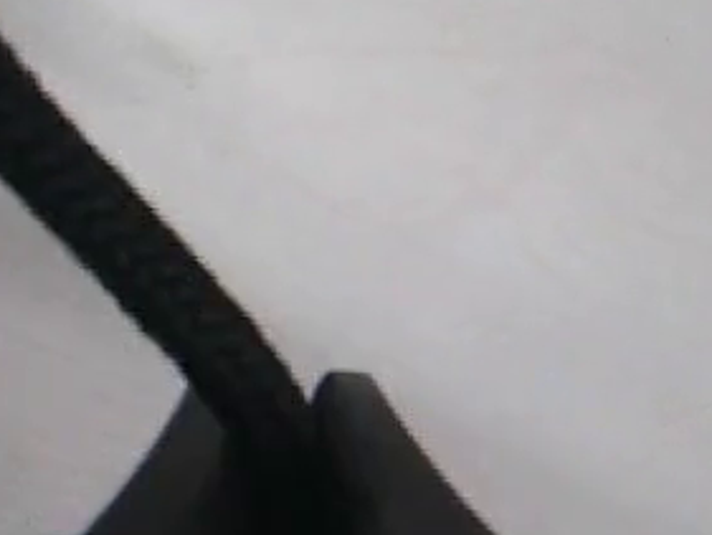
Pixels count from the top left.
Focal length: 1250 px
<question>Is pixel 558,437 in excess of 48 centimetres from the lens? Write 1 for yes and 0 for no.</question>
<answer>0</answer>
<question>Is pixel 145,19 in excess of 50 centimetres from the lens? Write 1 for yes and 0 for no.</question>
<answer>0</answer>
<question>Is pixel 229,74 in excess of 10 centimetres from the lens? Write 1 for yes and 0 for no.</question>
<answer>1</answer>
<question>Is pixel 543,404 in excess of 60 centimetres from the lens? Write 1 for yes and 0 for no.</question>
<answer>0</answer>
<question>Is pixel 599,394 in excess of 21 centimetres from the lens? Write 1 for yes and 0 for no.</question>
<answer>1</answer>
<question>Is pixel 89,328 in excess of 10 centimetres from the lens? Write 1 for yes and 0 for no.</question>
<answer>1</answer>
